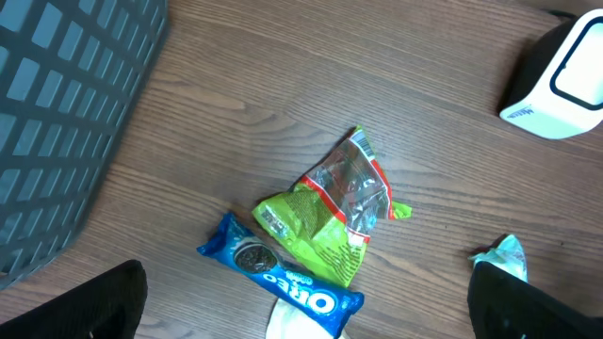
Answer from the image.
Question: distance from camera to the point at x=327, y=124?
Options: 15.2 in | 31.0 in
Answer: 15.2 in

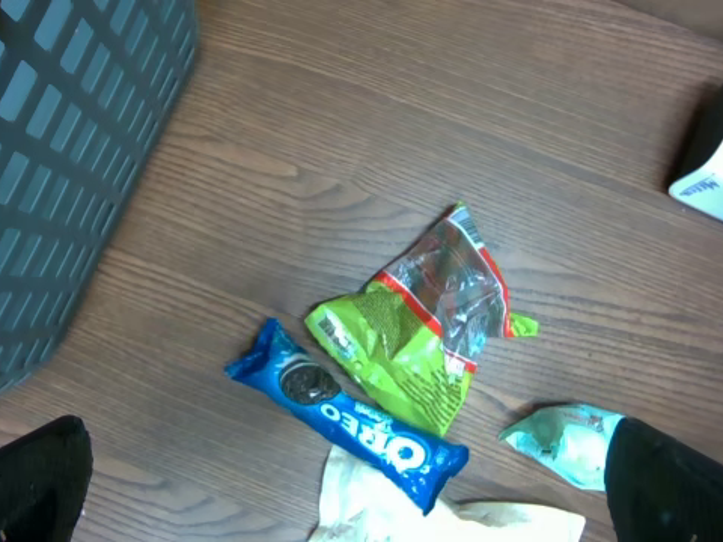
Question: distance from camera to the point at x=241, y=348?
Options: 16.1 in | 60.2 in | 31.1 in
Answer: 16.1 in

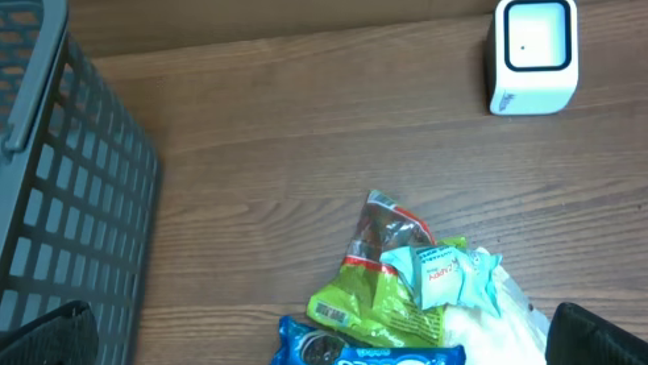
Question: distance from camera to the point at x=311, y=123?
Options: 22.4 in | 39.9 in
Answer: 22.4 in

